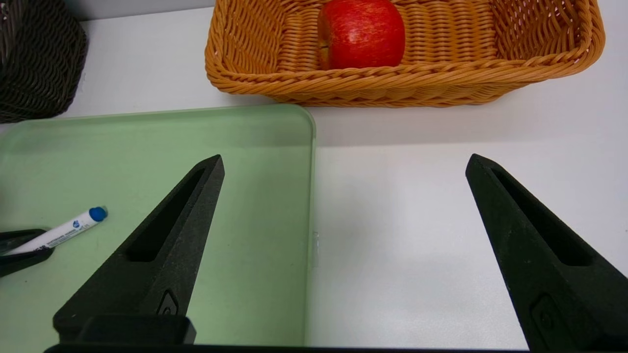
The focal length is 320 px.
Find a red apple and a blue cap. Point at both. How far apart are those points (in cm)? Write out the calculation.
Red apple: at (361, 33), depth ≈ 25.3 cm
Blue cap: at (98, 213), depth ≈ 31.7 cm
Difference across the image ≈ 29.7 cm
Depth difference = 31.7 - 25.3 = 6.4 cm
Total distance = √(difference across the image² + depth difference²) = √(29.7² + 6.4²) = 30.4 cm
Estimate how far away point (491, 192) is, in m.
0.098
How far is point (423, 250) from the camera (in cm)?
26.9
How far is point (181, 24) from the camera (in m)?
0.412
